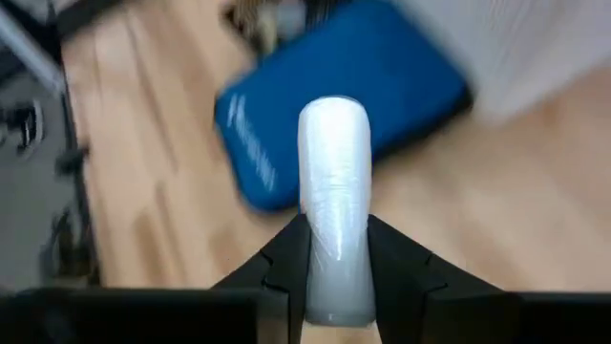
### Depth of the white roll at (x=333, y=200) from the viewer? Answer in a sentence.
The camera sees the white roll at (x=333, y=200) at a depth of 9.9 centimetres.

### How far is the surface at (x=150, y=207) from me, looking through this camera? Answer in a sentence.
The range from the camera to the surface at (x=150, y=207) is 39.6 centimetres.

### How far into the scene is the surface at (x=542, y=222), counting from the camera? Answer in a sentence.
The distance from the camera to the surface at (x=542, y=222) is 27.1 centimetres.

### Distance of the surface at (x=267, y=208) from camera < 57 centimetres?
yep

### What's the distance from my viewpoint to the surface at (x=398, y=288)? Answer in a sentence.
The surface at (x=398, y=288) has a depth from the camera of 7.1 centimetres.

